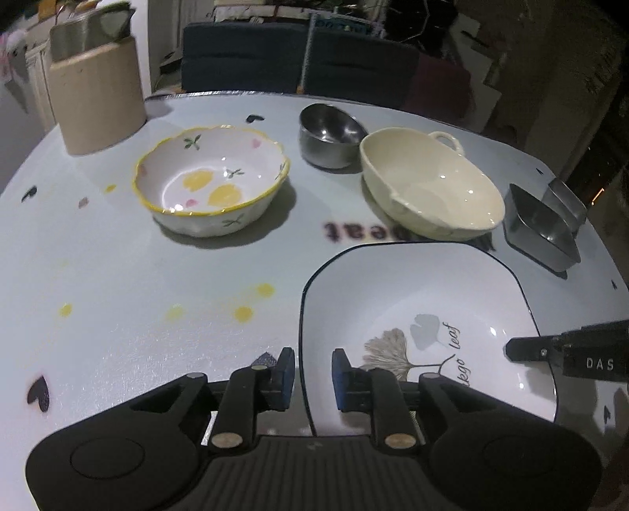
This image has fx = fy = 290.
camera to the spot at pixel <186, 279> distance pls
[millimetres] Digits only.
234
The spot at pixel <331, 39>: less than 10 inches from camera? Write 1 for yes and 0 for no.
0
